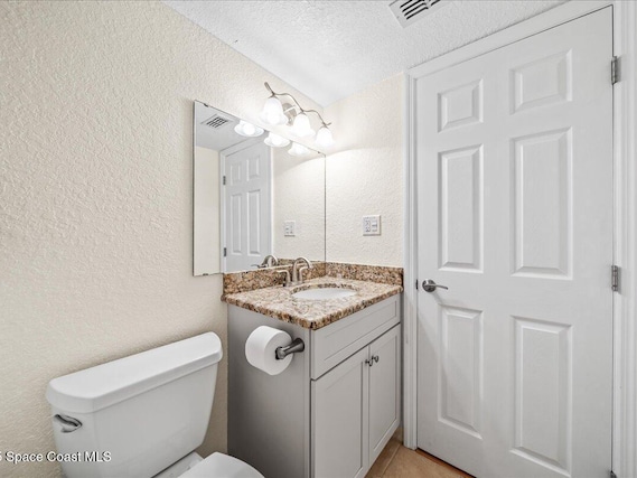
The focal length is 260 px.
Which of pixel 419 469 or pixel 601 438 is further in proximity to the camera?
pixel 419 469

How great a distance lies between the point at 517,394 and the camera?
1190mm

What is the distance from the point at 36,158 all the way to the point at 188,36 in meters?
0.79

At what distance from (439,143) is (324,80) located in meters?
0.80

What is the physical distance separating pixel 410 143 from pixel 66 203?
5.02 ft

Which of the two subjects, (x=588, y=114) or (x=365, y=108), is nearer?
(x=588, y=114)

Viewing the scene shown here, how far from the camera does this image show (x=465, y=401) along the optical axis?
52.0 inches

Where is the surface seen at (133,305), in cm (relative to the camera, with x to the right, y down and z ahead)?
(-70, 25, 100)

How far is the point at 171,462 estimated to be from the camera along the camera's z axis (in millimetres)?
917

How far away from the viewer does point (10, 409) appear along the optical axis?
0.77 m

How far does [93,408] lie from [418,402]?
4.76 feet

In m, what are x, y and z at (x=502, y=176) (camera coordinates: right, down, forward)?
(0.84, -0.29, 1.22)

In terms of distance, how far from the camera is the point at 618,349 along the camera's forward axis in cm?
99

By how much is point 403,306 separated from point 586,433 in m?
0.84

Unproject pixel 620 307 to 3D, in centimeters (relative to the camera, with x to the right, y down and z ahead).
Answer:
(112, 25, 99)

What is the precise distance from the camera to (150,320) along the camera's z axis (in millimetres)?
1044

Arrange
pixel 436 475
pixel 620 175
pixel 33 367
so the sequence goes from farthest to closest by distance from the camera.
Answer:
1. pixel 436 475
2. pixel 620 175
3. pixel 33 367

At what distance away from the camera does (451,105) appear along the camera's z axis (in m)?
1.36

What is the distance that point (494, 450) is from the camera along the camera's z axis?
1.24 metres

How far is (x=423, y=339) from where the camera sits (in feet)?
4.74

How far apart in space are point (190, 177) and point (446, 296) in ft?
4.48

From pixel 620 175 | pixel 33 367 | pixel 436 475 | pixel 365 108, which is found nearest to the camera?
pixel 33 367

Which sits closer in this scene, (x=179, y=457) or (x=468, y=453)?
(x=179, y=457)
